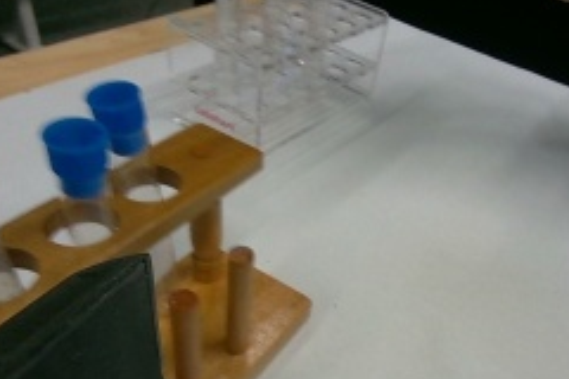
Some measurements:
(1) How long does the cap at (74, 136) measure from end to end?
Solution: around 2.2 cm
